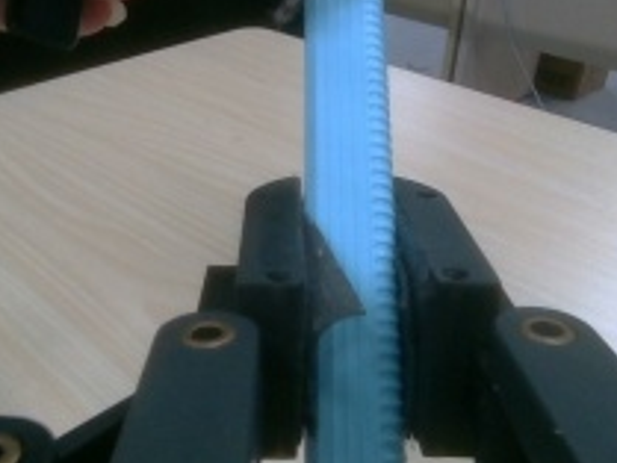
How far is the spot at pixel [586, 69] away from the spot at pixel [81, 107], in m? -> 1.882 m
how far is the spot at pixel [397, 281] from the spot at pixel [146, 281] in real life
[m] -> 0.241 m
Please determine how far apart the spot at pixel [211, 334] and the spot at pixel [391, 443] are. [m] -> 0.026 m
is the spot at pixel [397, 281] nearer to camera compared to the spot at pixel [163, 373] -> No
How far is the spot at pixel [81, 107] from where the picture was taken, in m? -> 0.464 m
